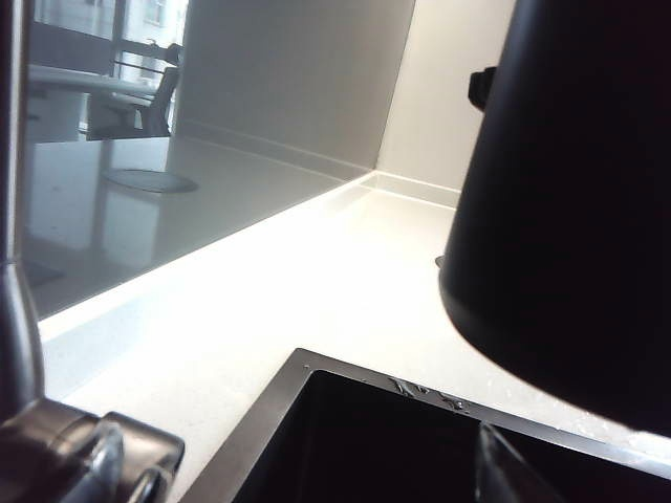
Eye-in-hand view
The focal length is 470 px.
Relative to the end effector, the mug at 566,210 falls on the right.
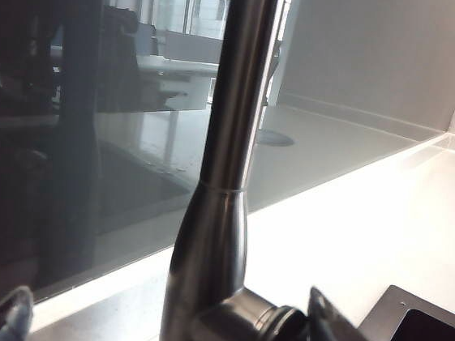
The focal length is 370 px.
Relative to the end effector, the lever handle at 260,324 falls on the right.
